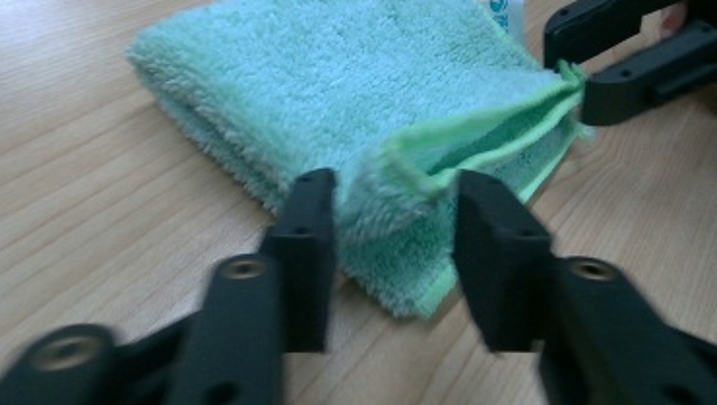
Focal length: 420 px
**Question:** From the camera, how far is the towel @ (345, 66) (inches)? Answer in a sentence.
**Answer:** In camera coordinates, the towel @ (345, 66) has a depth of 5.9 in.

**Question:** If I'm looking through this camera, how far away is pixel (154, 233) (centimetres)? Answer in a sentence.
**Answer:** Pixel (154, 233) lies at roughly 12.4 cm from the camera.

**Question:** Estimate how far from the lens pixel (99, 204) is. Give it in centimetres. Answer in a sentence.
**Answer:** Measured from the camera, pixel (99, 204) is 12.7 cm away.

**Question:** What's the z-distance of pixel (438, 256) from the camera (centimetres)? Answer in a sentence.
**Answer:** Seen from the camera, pixel (438, 256) lies at a depth of 11.5 cm.

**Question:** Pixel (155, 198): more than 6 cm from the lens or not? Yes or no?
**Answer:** yes

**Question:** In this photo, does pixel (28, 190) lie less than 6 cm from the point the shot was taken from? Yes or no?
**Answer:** no

